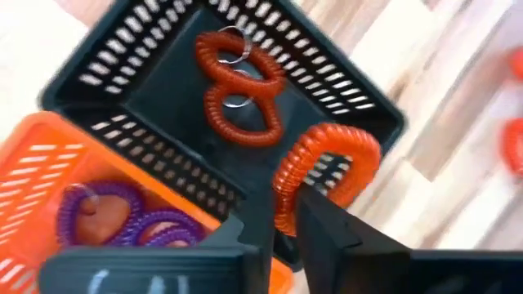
Does the orange bin at <33, 176> appear on the right-hand side relative to the gripper?
no
Tool tip moves 0.7 inches along its heading. Still short of the orange bin at <33, 176> afterwards?
yes
